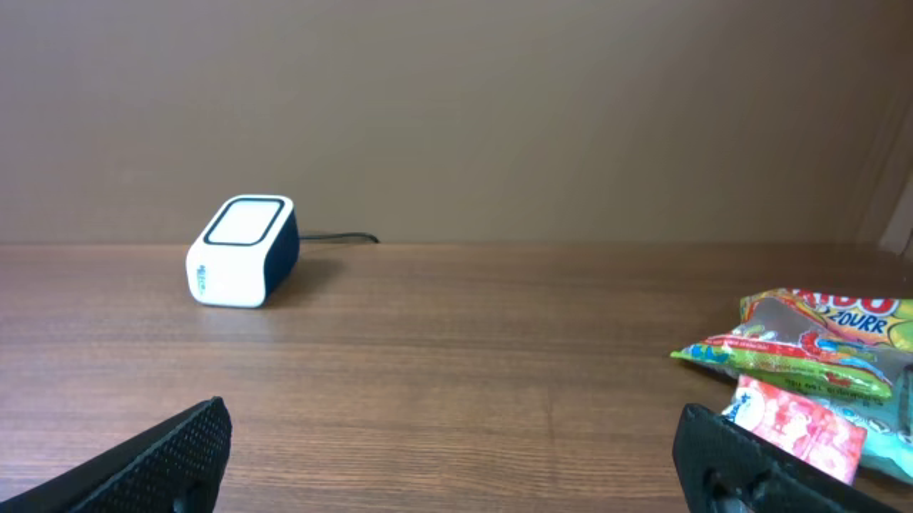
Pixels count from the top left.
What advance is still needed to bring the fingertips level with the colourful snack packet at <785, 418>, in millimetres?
146 millimetres.
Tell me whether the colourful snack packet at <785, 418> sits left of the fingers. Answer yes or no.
No.
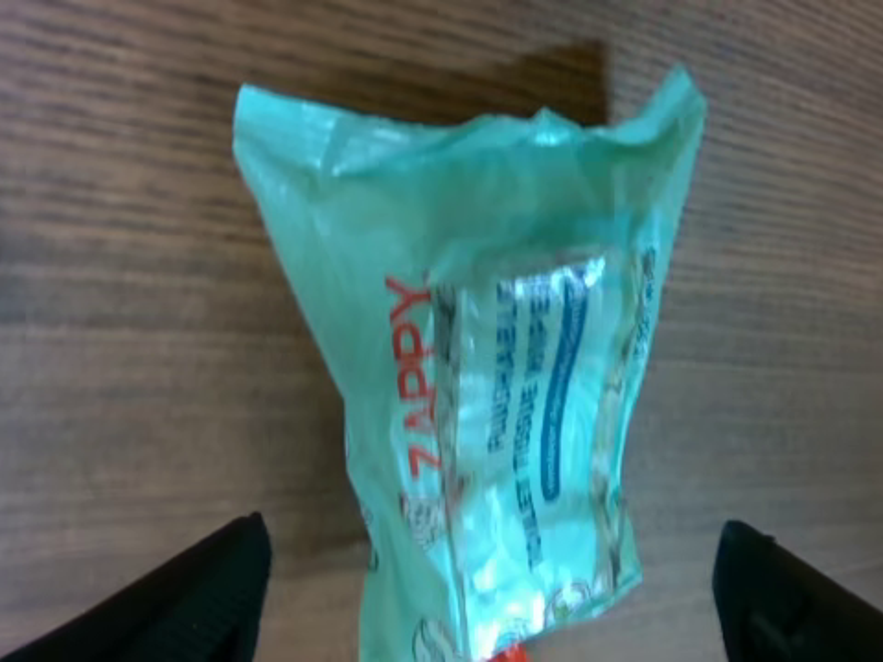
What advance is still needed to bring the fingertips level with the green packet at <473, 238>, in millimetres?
17 millimetres.
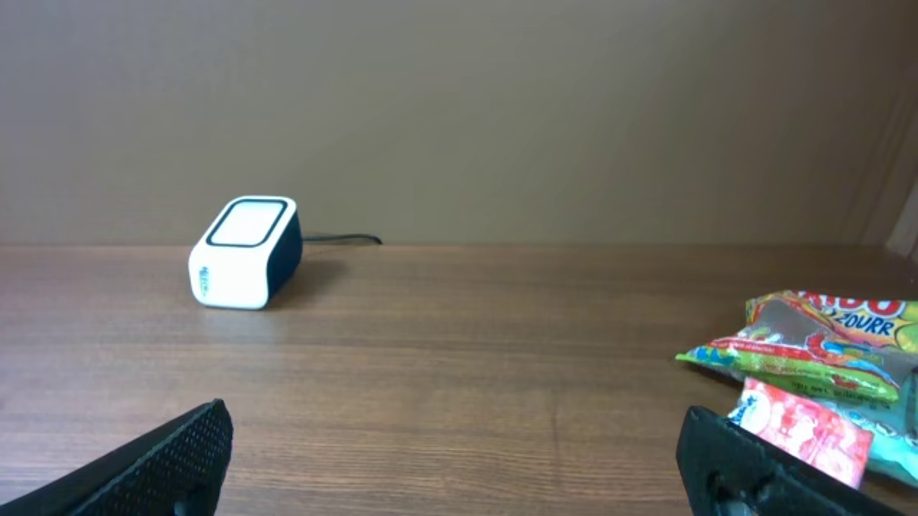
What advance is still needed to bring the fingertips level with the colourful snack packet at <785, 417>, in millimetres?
148 millimetres.
